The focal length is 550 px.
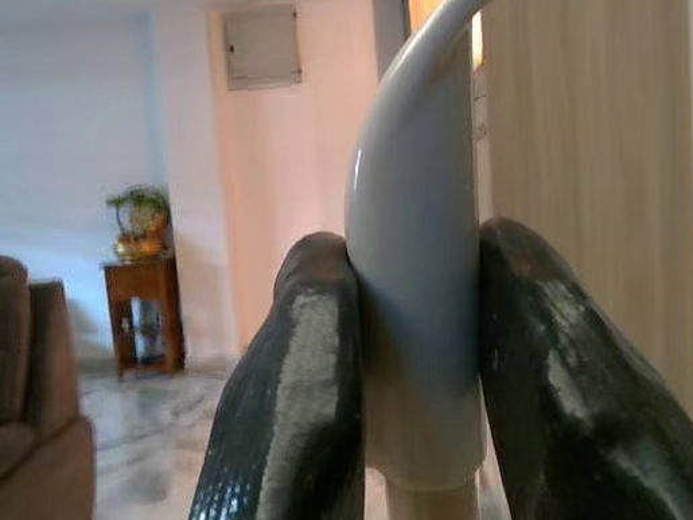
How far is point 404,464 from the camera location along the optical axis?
97 mm

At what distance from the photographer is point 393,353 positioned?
8.6 centimetres

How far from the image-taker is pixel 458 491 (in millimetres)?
101

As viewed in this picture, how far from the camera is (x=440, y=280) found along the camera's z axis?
0.080 meters

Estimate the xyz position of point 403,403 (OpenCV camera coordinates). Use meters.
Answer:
(0.009, 0.023, 0.090)

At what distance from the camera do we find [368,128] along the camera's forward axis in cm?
7.7

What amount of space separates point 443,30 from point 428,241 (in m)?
0.029

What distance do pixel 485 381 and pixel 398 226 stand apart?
1.00 inches

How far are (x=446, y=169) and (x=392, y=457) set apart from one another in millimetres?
52

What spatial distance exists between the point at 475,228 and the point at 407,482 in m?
0.049

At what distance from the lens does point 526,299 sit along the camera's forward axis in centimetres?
6.9

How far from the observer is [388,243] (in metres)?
0.080

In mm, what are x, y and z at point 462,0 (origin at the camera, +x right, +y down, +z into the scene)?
(15, -33, 68)

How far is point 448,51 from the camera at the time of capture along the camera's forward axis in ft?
0.234

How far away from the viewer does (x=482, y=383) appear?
83mm

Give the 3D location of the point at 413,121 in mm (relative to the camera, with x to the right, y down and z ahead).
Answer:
(9, -19, 75)

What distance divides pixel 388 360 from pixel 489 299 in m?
0.019
